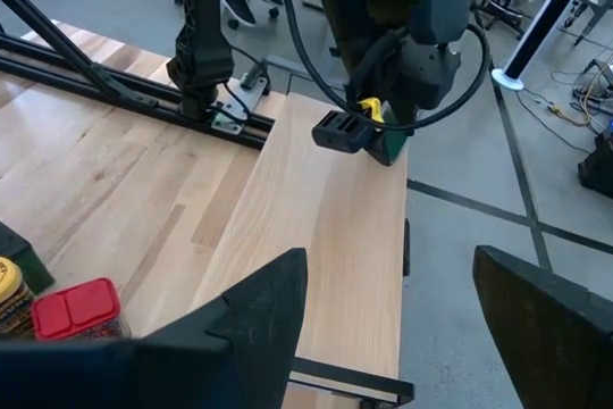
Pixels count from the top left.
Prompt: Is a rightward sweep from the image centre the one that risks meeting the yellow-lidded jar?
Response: no

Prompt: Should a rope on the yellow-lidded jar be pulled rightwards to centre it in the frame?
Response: yes

